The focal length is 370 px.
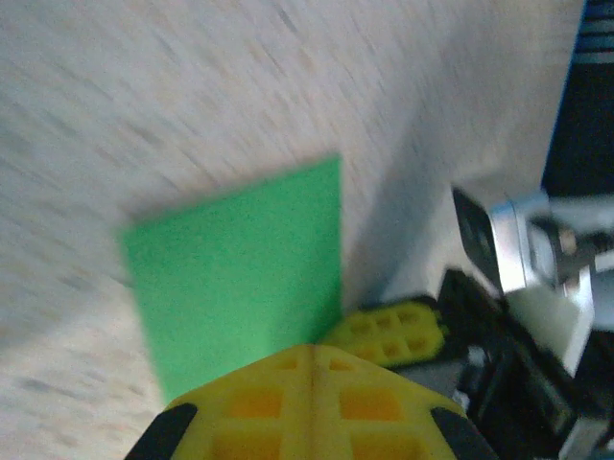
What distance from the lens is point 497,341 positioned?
0.16 m

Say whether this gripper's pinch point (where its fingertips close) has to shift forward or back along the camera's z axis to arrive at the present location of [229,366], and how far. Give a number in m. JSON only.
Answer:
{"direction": "forward", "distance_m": 0.048}

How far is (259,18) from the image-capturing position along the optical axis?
0.363 ft

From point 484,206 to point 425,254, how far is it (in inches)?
4.62

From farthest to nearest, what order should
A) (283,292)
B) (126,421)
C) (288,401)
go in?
(283,292), (126,421), (288,401)

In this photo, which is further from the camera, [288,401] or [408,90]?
[408,90]

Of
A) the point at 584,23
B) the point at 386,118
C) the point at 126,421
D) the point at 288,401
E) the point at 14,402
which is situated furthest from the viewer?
the point at 584,23

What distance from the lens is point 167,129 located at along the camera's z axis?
9.9 cm

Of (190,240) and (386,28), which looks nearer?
(190,240)

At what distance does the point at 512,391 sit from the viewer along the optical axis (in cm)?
16.1

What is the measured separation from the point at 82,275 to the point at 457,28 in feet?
0.72

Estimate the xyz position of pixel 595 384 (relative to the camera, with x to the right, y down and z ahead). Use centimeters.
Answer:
(12.3, 6.6, 15.8)

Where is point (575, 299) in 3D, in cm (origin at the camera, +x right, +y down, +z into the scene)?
(10.3, 2.7, 14.2)

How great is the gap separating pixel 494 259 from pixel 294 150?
9.2 cm

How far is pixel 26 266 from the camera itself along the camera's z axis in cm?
8.2

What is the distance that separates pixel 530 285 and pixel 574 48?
458 millimetres

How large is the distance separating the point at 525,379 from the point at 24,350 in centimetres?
17.4

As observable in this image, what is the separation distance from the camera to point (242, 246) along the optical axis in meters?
0.13

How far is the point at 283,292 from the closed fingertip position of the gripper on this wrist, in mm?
61

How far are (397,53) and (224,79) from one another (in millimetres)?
98

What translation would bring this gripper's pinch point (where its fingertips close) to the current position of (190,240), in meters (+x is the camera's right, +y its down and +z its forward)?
(-0.036, -0.031, 0.020)

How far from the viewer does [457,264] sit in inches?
12.59

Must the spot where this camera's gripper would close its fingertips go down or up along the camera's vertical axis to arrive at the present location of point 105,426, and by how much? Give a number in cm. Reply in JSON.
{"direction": "down", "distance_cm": 2.3}

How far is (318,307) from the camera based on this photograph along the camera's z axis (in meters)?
0.17

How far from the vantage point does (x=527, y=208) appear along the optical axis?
0.14 metres

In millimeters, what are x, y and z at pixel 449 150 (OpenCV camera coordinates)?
(94, -52, 244)
